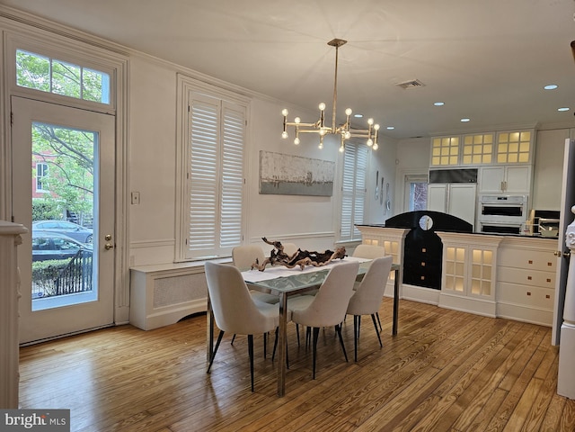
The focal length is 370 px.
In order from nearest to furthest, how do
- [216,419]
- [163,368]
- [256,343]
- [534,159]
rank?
1. [216,419]
2. [163,368]
3. [256,343]
4. [534,159]

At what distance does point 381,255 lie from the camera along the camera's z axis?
4.23 metres

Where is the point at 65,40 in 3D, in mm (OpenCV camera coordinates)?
(-2005, -1576, 3381)

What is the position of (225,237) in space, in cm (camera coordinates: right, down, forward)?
(-81, 28, 492)

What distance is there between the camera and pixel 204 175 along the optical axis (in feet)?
15.1

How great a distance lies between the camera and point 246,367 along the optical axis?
9.84 feet

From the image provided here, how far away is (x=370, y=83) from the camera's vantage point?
15.1 feet

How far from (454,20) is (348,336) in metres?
2.96

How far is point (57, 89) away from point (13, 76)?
0.33 m

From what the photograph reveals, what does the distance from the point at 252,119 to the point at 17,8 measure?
2794 mm

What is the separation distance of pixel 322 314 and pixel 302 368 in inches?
21.0

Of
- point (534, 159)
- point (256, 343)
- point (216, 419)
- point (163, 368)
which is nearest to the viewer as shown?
point (216, 419)

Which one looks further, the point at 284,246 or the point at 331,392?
the point at 284,246

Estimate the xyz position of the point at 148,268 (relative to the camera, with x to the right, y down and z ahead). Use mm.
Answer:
(-1458, 552, 3938)

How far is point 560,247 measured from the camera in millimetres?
3488

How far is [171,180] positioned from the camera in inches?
168

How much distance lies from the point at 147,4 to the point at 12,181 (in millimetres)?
1825

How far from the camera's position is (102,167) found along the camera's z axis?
369cm

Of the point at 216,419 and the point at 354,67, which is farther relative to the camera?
the point at 354,67

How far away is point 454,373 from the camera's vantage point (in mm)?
2979

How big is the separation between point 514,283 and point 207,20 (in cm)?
439

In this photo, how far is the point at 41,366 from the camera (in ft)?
9.47

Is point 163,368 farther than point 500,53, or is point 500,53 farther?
point 500,53
